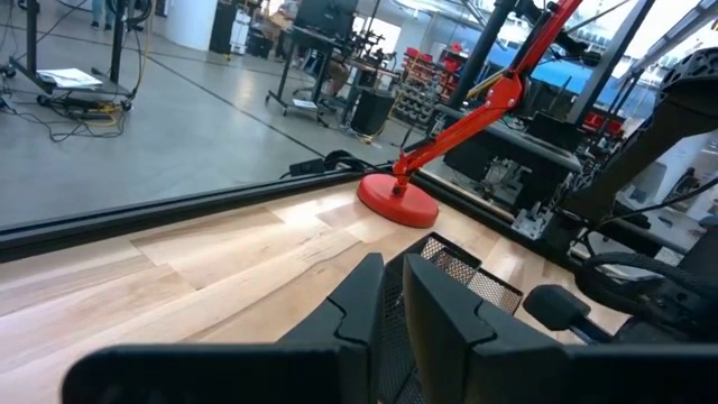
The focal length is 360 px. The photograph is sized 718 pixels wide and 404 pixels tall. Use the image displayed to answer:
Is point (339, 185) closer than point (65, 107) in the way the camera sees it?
Yes

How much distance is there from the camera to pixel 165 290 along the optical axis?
0.284 m

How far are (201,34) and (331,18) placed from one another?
6.744 feet

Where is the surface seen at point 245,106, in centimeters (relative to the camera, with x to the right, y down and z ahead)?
(-123.5, -105.8, 383.2)

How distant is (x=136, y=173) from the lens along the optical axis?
2223 millimetres

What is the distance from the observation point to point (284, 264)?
14.43 inches

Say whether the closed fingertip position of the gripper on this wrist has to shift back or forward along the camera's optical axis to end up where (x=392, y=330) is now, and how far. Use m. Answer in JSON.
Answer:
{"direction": "forward", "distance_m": 0.222}

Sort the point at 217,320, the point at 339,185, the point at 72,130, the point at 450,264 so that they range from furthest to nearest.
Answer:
the point at 72,130, the point at 339,185, the point at 450,264, the point at 217,320

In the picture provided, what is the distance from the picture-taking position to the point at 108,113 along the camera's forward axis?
2.798 metres

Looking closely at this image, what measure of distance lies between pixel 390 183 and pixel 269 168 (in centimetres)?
223.5

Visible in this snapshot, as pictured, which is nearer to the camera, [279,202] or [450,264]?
[450,264]

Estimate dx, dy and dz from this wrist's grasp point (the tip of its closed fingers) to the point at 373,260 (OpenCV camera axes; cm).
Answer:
(-0.7, -0.4, -1.1)

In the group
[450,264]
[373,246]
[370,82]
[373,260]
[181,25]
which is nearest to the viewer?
[373,260]

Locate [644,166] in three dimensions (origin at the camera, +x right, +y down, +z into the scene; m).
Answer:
(0.431, -0.060, 0.549)

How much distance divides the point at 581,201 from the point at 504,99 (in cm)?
32.7

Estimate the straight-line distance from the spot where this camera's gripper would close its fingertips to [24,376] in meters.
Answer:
0.228

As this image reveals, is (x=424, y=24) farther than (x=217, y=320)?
Yes

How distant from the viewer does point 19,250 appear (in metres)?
0.267

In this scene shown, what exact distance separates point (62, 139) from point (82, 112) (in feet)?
1.700

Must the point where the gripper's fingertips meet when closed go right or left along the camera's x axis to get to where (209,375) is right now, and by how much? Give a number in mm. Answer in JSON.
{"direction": "left", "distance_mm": 25}

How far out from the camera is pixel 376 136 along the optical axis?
4141 millimetres

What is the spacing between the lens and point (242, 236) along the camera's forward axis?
385mm

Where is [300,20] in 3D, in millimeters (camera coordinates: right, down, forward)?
(-647, -1935, 3776)

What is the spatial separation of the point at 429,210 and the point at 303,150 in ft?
9.197

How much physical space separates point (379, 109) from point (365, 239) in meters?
3.616

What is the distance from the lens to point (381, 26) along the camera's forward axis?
420.8 centimetres

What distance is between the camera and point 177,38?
4.721 metres
